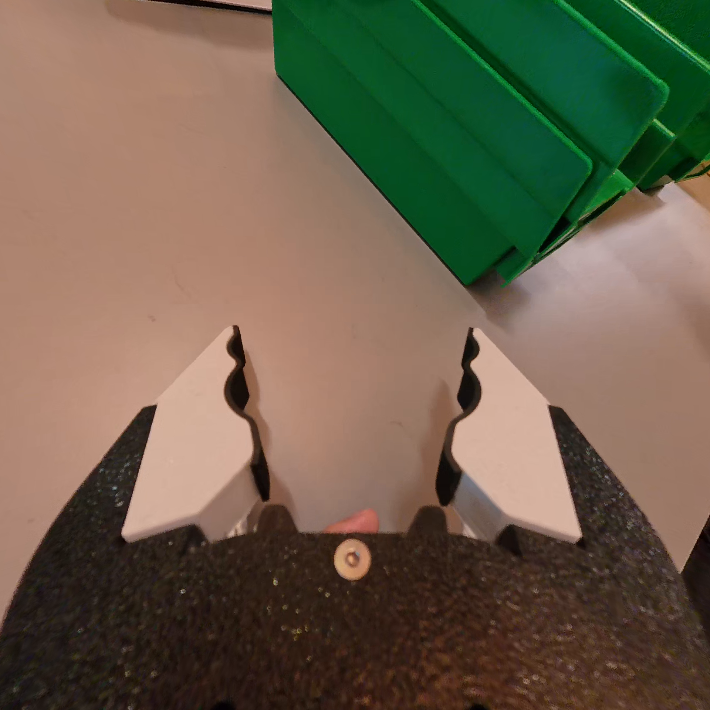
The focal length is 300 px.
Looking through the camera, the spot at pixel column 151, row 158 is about 195 mm away.
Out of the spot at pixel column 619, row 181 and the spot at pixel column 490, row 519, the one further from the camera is the spot at pixel column 619, row 181.
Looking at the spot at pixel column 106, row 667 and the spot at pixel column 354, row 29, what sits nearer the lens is the spot at pixel column 106, row 667.
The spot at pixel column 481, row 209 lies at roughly 183 mm from the camera.
